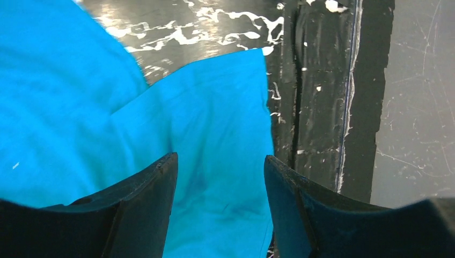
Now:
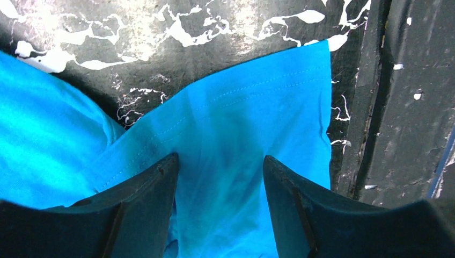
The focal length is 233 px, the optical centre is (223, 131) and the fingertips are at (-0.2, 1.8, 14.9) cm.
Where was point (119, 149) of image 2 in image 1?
[138, 101]
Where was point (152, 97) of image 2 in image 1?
[161, 71]
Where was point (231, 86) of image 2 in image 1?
[208, 70]
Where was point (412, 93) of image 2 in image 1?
[315, 86]
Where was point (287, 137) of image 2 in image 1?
[242, 106]
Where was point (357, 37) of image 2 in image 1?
[278, 49]
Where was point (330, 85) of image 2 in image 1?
[266, 75]
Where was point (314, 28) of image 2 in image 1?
[254, 41]
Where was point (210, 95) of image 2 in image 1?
[196, 74]
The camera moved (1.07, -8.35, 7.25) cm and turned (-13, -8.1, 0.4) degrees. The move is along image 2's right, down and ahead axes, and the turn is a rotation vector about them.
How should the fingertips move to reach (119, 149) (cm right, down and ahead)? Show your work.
In image 1: (138, 101)
Lens distortion: small
With the camera's turn undone = (138, 101) rotated by (13, 8.1, -0.4) degrees = (170, 48)
Parallax in y = 48 - 149 = -101 px
Pixels from centre = 48 - 131 = -83 px
Depth = (focal length × move down - pixels from centre × move ahead) / parallax = (233 × (-8.35) - (-83) × 7.25) / (-101) = (-1945.55 - (-601.75)) / (-101) = -1343.8 / (-101) = 13.3 cm
Right of the camera = (x - centre x) × depth / focal length = (119 - 223) × 13.3 / 233 = -5.9 cm
Down from the camera = (y - centre y) × depth / focal length = (149 - 131) × 13.3 / 233 = 1.0 cm
From the fingertips = (right, down, depth) - fingertips = (-5.9, 1.0, 13.3) - (-0.2, 1.8, 14.9) = (-5.7, -0.8, -1.6) cm
If I closed now, would that point be between the fingertips? no
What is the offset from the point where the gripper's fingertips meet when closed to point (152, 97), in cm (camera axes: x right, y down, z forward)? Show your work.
In image 1: (161, 71)
Lens distortion: small
With the camera's turn undone = (161, 71) rotated by (13, 8.1, -0.4) degrees = (191, 13)
Parallax in y = 13 - 97 = -84 px
Pixels from centre = 13 - 131 = -118 px
Depth = (focal length × move down - pixels from centre × move ahead) / parallax = (233 × (-8.35) - (-118) × 7.25) / (-84) = (-1945.55 - (-855.5)) / (-84) = -1090.05 / (-84) = 13.0 cm
Right of the camera = (x - centre x) × depth / focal length = (152 - 223) × 13.0 / 233 = -4.0 cm
Down from the camera = (y - centre y) × depth / focal length = (97 - 131) × 13.0 / 233 = -1.9 cm
From the fingertips = (right, down, depth) - fingertips = (-4.0, -1.9, 13.0) - (-0.2, 1.8, 14.9) = (-3.8, -3.7, -1.9) cm
If I closed now, would that point be between the fingertips? no
